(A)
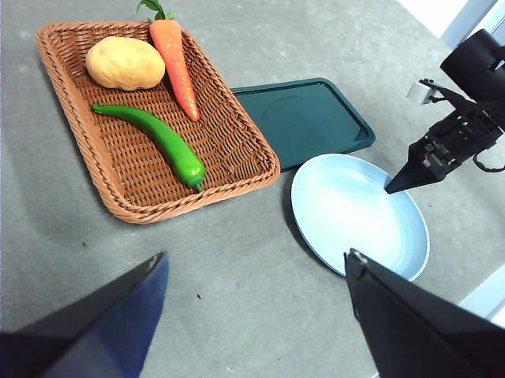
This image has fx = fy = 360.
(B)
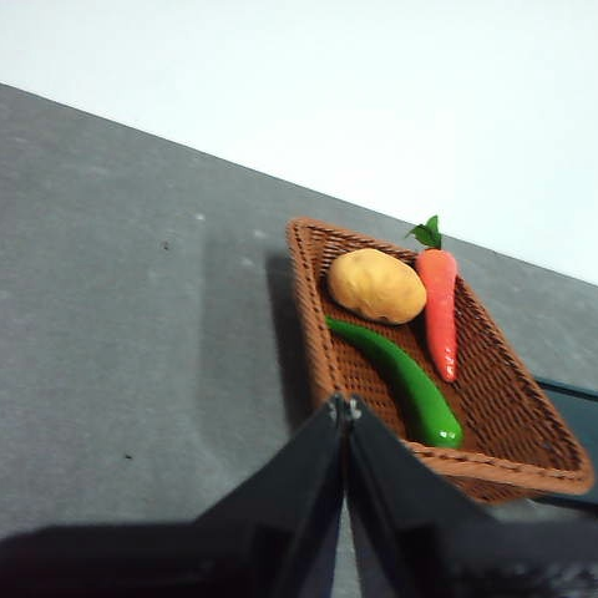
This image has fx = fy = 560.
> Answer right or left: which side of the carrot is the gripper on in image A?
Right.
